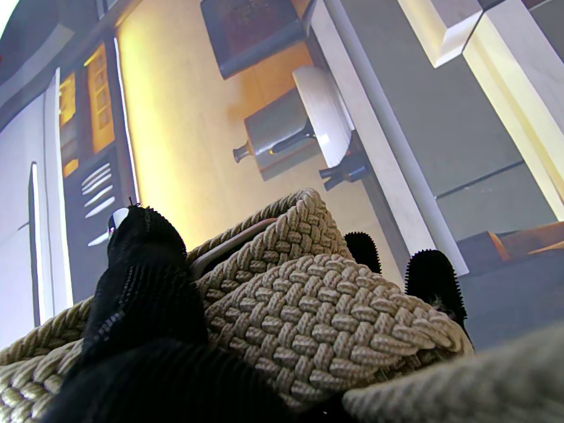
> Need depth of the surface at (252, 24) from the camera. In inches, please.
Approx. 19.7 in.
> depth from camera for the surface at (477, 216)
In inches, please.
Approx. 12.7 in.
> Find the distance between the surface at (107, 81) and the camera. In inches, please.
Approx. 26.2 in.
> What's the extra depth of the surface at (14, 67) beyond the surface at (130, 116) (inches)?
Approx. 11.8 in.
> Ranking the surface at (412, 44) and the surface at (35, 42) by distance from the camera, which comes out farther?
The surface at (35, 42).
